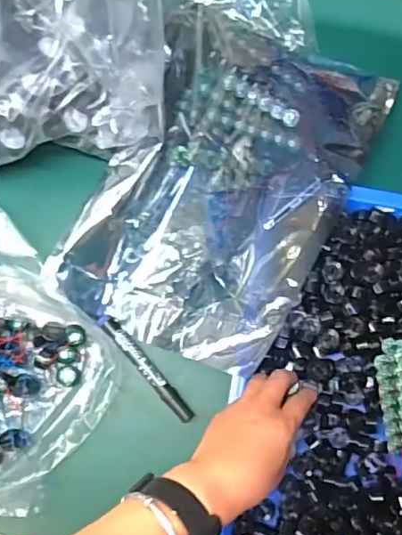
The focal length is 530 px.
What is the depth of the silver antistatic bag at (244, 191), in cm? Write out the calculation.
Edges: (293, 52), (145, 343)
Actual span ≈ 31.0 cm
Apparent span = sqrt((293 - 145)^2 + (343 - 52)^2) = 326 px
Distance = focal length * actual span / apparent span = 530 * 31.0 / 326 = 50.4 cm
